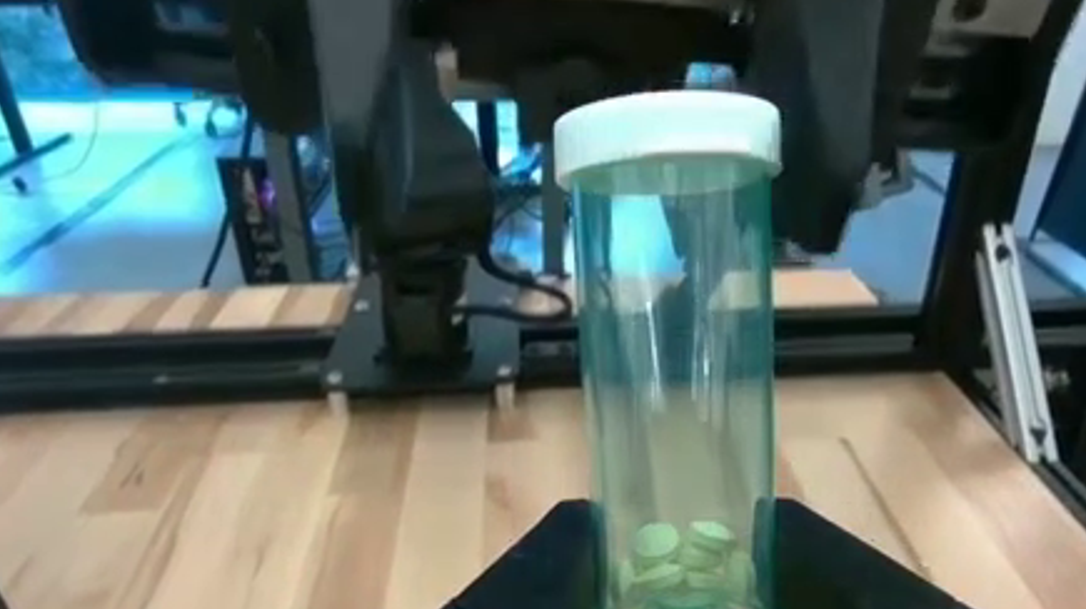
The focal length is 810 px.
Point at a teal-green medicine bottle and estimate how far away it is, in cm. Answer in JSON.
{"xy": [672, 410], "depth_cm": 9.4}
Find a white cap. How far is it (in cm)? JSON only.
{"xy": [667, 133], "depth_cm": 8.7}
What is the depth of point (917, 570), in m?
0.402
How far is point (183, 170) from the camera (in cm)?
350.4
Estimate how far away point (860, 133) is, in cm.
9.7
